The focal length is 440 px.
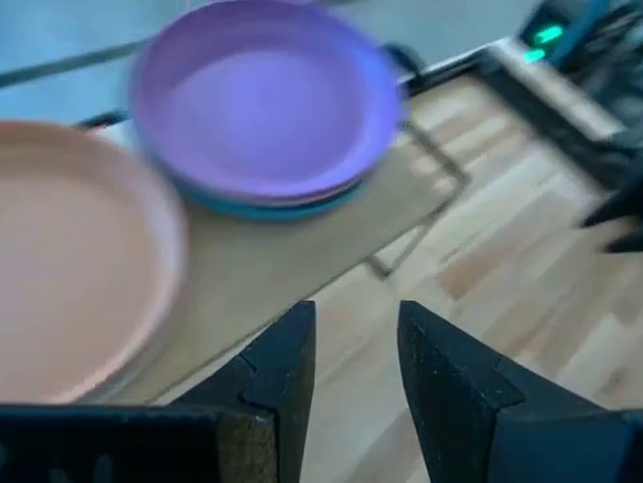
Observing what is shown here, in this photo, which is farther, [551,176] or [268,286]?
[551,176]

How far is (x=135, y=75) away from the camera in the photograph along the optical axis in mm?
307

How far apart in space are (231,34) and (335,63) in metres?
0.086

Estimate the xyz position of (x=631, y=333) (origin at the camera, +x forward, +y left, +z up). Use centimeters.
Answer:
(54.1, -39.2, -11.6)

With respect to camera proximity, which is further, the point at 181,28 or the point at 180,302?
the point at 181,28

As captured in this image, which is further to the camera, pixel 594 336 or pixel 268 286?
pixel 594 336

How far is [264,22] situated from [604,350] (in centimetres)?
52.3

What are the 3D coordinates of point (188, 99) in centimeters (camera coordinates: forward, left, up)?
(32.4, 9.9, 10.5)

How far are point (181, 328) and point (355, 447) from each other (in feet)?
0.720

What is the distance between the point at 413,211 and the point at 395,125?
0.262 feet

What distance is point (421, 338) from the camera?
84 millimetres

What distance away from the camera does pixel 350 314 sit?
1.518 ft

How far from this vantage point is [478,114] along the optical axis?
709 millimetres

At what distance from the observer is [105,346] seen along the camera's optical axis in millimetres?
242

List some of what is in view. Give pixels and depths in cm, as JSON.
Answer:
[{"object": "light-wood shelf", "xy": [295, 255], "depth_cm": 31.1}]

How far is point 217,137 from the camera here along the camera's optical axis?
31.1cm

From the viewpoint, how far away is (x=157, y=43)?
32.1 centimetres

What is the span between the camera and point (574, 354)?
503 mm
